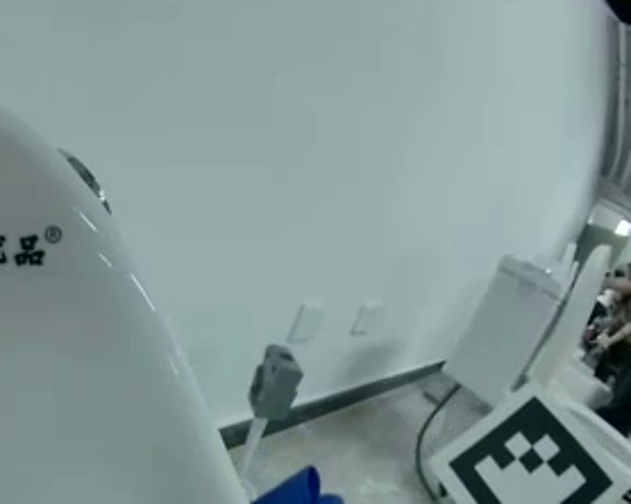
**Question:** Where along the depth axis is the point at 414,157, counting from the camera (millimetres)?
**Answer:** It's 809 millimetres away.

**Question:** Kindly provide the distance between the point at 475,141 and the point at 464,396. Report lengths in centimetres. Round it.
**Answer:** About 72 centimetres apart.

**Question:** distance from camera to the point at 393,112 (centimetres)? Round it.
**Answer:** Its depth is about 71 centimetres.

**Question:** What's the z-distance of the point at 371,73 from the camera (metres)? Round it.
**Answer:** 0.63 metres, roughly.

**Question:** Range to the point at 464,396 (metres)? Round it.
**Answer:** 0.87 metres.

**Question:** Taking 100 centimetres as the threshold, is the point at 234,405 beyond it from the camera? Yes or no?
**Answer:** No.

